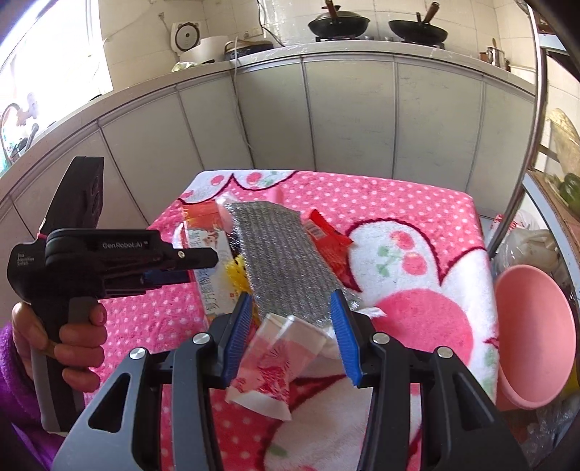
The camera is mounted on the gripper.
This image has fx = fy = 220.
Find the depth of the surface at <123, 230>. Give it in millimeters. 110 mm
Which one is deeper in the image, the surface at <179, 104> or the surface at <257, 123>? The surface at <257, 123>
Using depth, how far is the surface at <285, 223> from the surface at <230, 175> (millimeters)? 248 mm
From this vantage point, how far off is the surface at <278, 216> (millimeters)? 217 mm
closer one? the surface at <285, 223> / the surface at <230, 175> The surface at <285, 223>
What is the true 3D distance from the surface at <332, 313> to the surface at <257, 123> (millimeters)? 1138 mm
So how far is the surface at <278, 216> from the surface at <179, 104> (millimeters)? 799 mm
